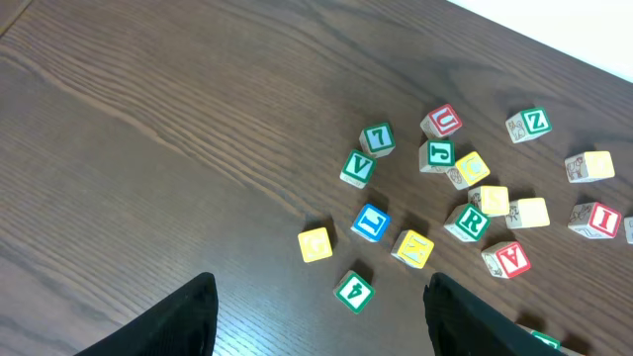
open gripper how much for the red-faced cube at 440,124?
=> 3.8 centimeters
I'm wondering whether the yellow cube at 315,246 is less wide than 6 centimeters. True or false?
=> true
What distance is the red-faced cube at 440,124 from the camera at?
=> 36.2 centimeters
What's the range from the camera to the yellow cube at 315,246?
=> 33.0 centimeters
